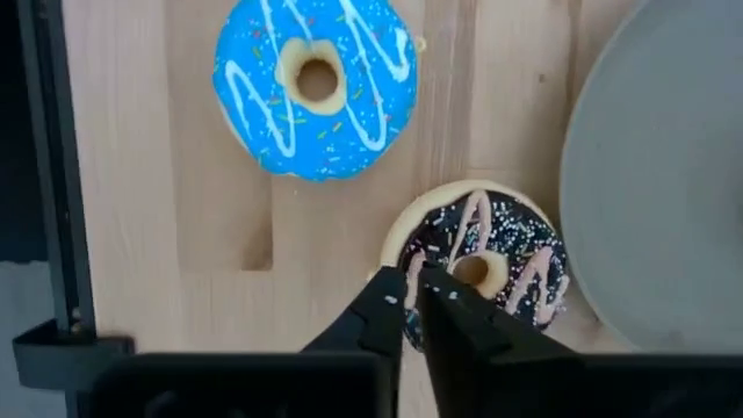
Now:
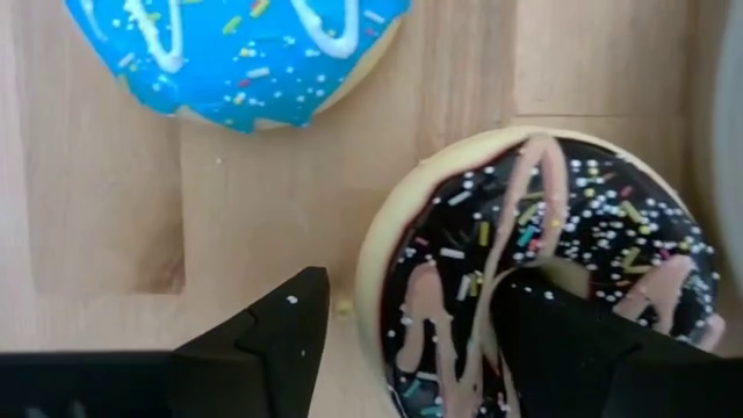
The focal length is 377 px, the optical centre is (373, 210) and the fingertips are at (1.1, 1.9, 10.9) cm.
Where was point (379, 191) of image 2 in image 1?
[391, 209]
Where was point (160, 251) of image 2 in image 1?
[256, 245]
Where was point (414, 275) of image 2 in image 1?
[414, 258]
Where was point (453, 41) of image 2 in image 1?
[435, 126]
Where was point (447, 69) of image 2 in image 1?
[431, 140]
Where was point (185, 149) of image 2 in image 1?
[274, 184]
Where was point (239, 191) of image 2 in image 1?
[307, 210]
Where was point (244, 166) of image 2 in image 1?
[312, 197]
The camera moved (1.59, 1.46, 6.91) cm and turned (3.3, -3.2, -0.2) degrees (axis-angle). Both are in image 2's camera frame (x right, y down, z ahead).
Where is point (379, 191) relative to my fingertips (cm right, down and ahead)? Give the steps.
In image 1: (391, 209)
Lens distortion: small
Without the rotation = (391, 209) rotated by (-3.3, 3.2, 0.2) degrees = (412, 231)
Shift in y = 231 − 191 = 40 px
Pixels from centre = 231 − 210 = 21 px
Depth = (focal length × move down − pixels from centre × move ahead) ÷ shift = (377 × 1.46 − 21 × 6.91) ÷ 40 = (550.42 − 145.11) ÷ 40 = 405.31 ÷ 40 = 10.1 cm
Right of the camera = (x − centre x) × depth ÷ focal length = (379 − 373) × 10.1 ÷ 377 = 0.2 cm
Down from the camera = (y − centre y) × depth ÷ focal length = (191 − 210) × 10.1 ÷ 377 = -0.5 cm
Offset = (right, down, depth) − fingertips = (0.2, -0.5, 10.1) − (1.1, 1.9, 10.9) = (-0.9, -2.4, -0.8) cm
Between the fingers? no
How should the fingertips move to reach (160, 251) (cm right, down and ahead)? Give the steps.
In image 1: (256, 245)
Lens distortion: small
Without the rotation = (256, 245) rotated by (-3.3, 3.2, 0.2) degrees = (278, 266)
Shift in x = 278 − 160 = 118 px
Pixels from centre = 278 − 373 = -95 px
Depth = (focal length × move right − pixels from centre × move ahead) ÷ shift = (377 × 1.59 − (-95) × 6.91) ÷ 118 = (599.43 − (-656.45)) ÷ 118 = 1255.88 ÷ 118 = 10.6 cm
Right of the camera = (x − centre x) × depth ÷ focal length = (160 − 373) × 10.6 ÷ 377 = -6.0 cm
Down from the camera = (y − centre y) × depth ÷ focal length = (251 − 210) × 10.6 ÷ 377 = 1.2 cm
Offset = (right, down, depth) − fingertips = (-6.0, 1.2, 10.6) − (1.1, 1.9, 10.9) = (-7.1, -0.7, -0.3) cm
Between the fingers? no
